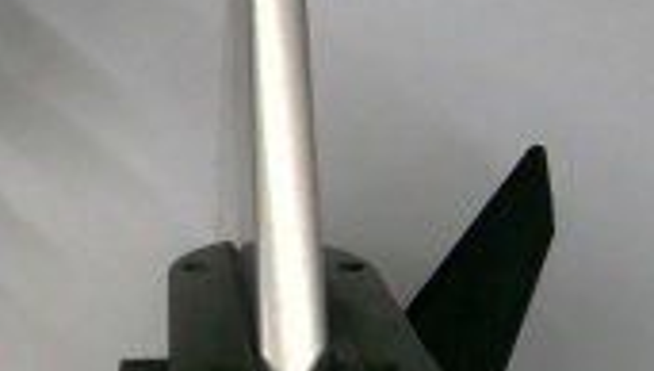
Between the spot at pixel x=632, y=369 and the spot at pixel x=21, y=128, the one more in the foreground is the spot at pixel x=632, y=369.
The camera is separated from the black stand leg at x=491, y=269 by 26.4 cm.
The distance between the camera and the spot at pixel x=357, y=223 comes out to 27.1 cm.
The spot at pixel x=74, y=281 lies at roughly 26.7 cm from the camera.
The direct distance between the spot at pixel x=632, y=369 and the black stand leg at x=491, y=269 works out to 4.8 cm.
The z-distance from the camera to the spot at pixel x=120, y=258 is 27.0 cm.
The camera is separated from the spot at pixel x=204, y=204 by 27.7 cm.
